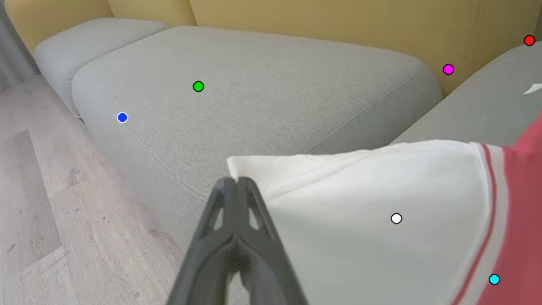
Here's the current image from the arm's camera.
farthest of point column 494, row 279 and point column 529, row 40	point column 529, row 40
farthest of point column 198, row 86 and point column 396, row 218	point column 198, row 86
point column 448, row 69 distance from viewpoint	70.5 cm
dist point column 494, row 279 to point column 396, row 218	5.4 cm
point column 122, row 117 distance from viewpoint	72.8 cm
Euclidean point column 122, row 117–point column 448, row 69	70.7 cm
